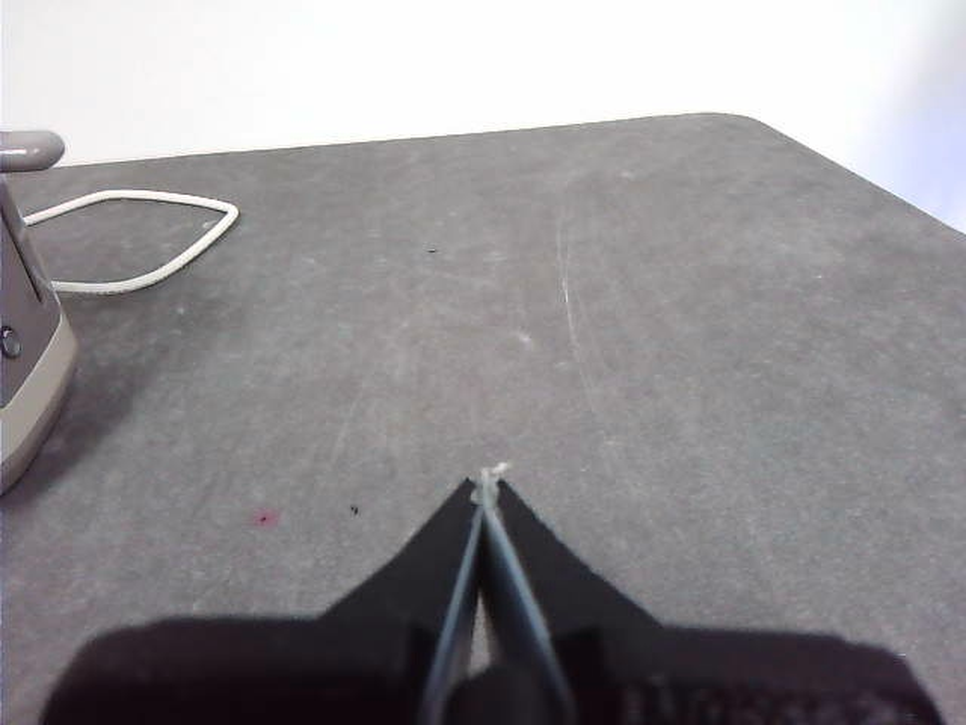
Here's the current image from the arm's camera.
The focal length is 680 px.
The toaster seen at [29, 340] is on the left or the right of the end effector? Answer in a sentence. To bring the tool in line with the toaster seen at [29, 340], nudge it left.
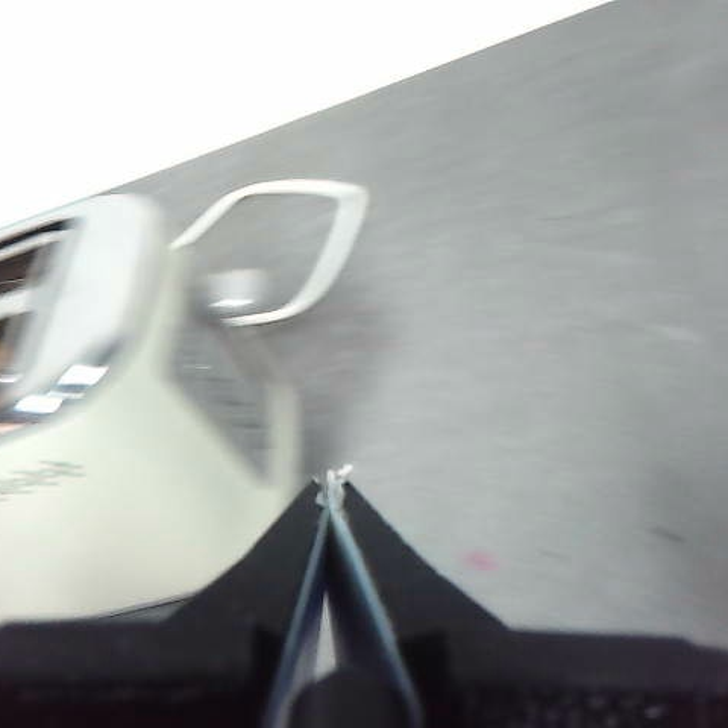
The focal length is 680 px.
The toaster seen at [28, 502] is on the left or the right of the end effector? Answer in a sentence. To bring the tool in line with the toaster seen at [28, 502], nudge it left.
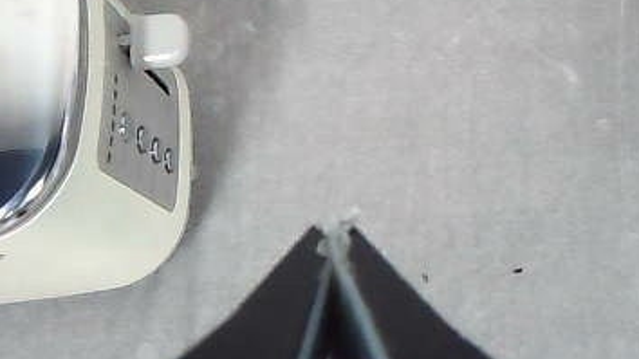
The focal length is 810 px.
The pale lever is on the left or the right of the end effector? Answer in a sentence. To bring the tool in line with the pale lever, nudge it left.
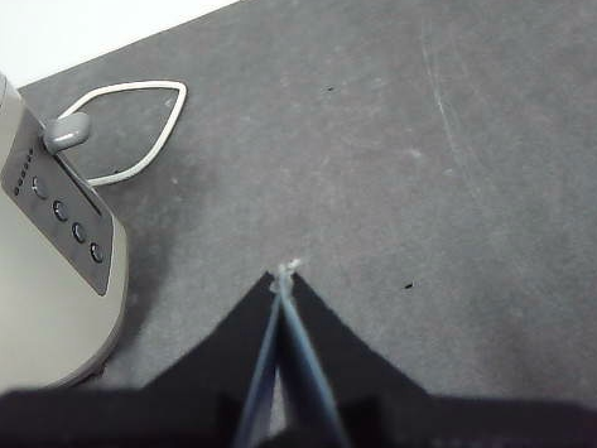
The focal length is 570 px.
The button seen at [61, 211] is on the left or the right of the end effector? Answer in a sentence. To bring the tool in line with the button seen at [61, 211], nudge it left.
